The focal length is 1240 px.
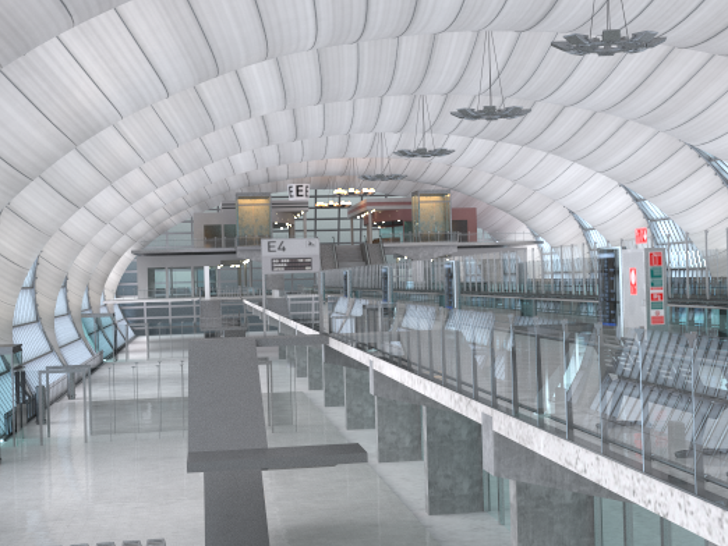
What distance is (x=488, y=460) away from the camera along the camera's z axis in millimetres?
13963

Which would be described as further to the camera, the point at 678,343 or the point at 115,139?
the point at 115,139

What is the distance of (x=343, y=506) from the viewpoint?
1387 inches

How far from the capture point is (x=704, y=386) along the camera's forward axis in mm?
7702

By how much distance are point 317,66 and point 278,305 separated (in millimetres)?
15420

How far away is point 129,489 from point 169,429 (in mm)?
12692

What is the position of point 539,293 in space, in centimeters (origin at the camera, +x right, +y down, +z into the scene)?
(499, 58, 3495)

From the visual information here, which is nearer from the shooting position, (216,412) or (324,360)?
(216,412)

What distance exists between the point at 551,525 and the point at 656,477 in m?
15.9

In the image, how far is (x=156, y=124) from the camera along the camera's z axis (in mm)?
63767

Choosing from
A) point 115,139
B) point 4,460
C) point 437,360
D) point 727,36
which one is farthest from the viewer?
point 115,139

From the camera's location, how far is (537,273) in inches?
1380

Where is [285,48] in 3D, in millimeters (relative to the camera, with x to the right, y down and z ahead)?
(-3107, -8963, 49505)

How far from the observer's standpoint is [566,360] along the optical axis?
10733mm

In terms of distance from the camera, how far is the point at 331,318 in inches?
1230

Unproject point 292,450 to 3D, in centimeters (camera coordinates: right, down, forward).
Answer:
(-148, 371, 2601)

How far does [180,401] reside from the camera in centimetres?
5236

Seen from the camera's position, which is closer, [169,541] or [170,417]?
[169,541]

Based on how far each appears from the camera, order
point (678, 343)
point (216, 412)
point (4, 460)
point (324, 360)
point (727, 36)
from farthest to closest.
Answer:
point (727, 36)
point (4, 460)
point (324, 360)
point (216, 412)
point (678, 343)

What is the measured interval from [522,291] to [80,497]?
48.7 feet

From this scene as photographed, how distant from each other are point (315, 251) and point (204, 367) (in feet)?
16.4

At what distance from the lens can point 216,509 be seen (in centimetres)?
2968

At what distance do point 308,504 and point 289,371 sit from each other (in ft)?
57.5
